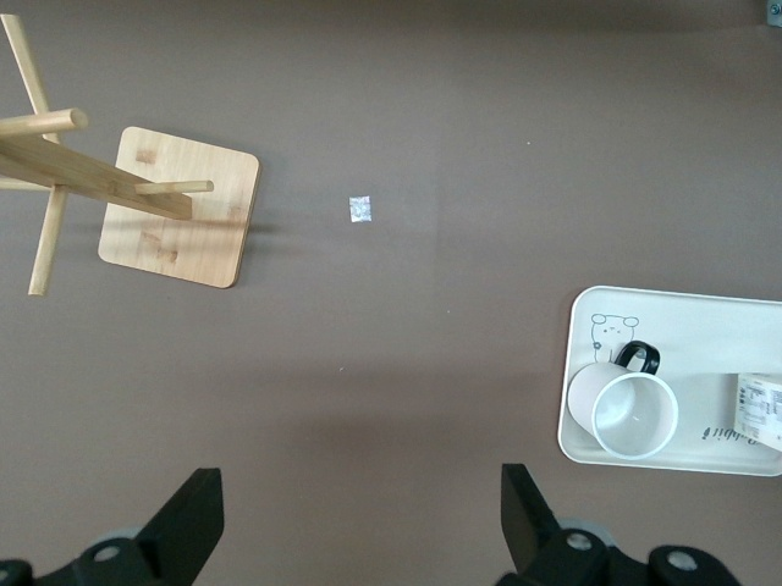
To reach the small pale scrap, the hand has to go left.
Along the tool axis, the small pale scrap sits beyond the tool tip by 41.6 cm.
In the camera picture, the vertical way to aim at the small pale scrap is up.
